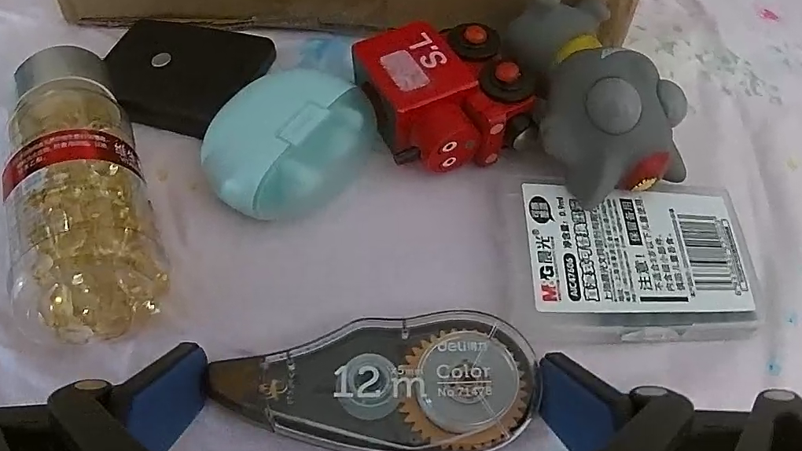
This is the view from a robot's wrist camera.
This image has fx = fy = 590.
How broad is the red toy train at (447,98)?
53 millimetres
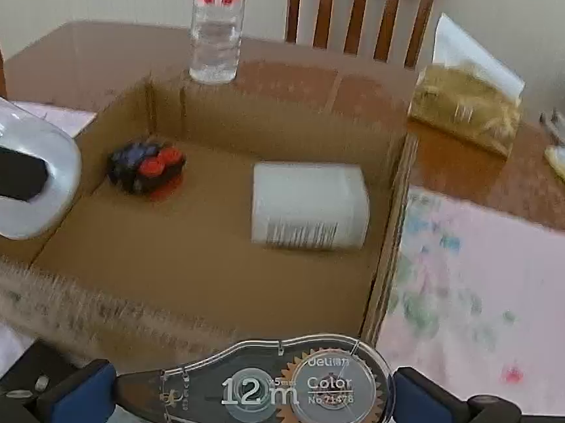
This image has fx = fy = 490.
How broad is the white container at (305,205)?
82 millimetres
